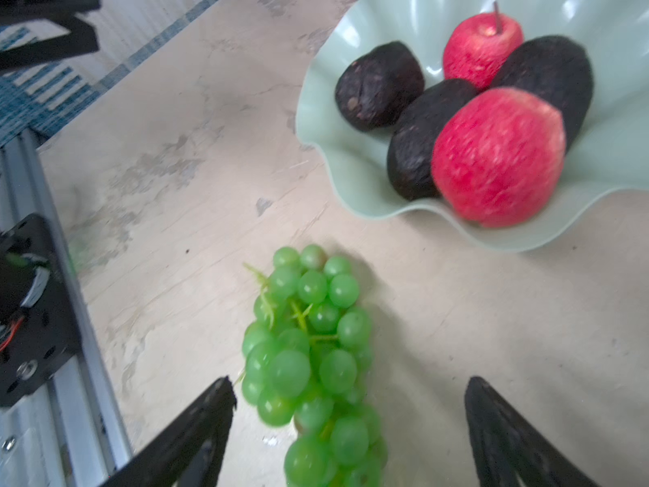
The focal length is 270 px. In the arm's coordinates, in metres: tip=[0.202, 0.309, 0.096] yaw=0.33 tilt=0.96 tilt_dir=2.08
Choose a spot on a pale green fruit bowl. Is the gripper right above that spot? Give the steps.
Pale green fruit bowl: at (637, 147)
Spot straight below the gripper: (380, 393)
Error right in the picture: about 0.145 m
Error up in the picture: about 0.105 m
Picture right, in the arm's axes = (cos(yaw), sin(yaw)) = (cos(0.33), sin(0.33)) = (0.946, 0.324)
Picture up, in the arm's axes = (-sin(yaw), cos(yaw)) = (-0.324, 0.946)
Move = error right * picture right + error up * picture up = 0.145 * (0.946, 0.324) + 0.105 * (-0.324, 0.946) = (0.103, 0.146) m
Target = tip + move = (0.202, 0.309) + (0.103, 0.146) = (0.305, 0.455) m
Length of the move = sqrt(0.103^2 + 0.146^2) = 0.179 m
Lined up (within 0.02 m)? 0.179 >= 0.02, so no
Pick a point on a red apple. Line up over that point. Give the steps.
Red apple: at (496, 166)
Spot straight below the gripper: (380, 393)
Error right in the picture: about 0.065 m
Error up in the picture: about 0.079 m
Picture right, in the arm's axes = (cos(yaw), sin(yaw)) = (cos(0.33), sin(0.33)) = (0.946, 0.324)
Picture up, in the arm's axes = (-sin(yaw), cos(yaw)) = (-0.324, 0.946)
Move = error right * picture right + error up * picture up = 0.065 * (0.946, 0.324) + 0.079 * (-0.324, 0.946) = (0.036, 0.096) m
Target = tip + move = (0.202, 0.309) + (0.036, 0.096) = (0.238, 0.405) m
Length of the move = sqrt(0.036^2 + 0.096^2) = 0.103 m
Lined up before the move (within 0.02 m)? 0.103 >= 0.02, so no
